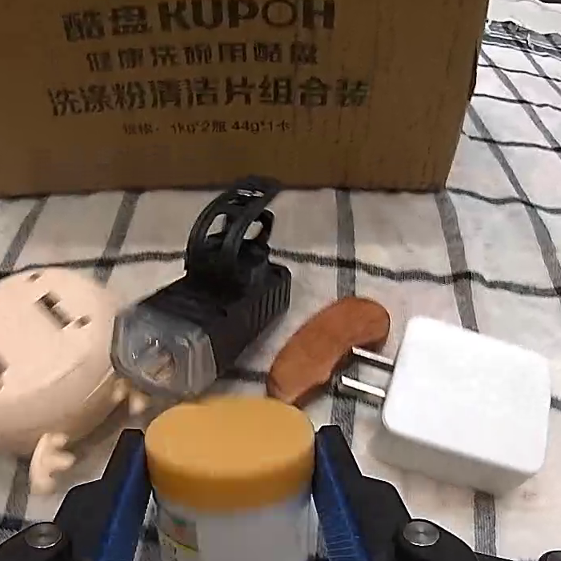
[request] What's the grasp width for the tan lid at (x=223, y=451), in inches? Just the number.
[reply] 1.4
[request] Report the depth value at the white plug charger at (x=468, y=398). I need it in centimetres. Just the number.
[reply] 13.4
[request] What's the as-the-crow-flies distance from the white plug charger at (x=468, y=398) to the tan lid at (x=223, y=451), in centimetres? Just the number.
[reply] 7.9
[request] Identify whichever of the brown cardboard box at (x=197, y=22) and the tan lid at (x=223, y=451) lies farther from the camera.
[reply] brown cardboard box
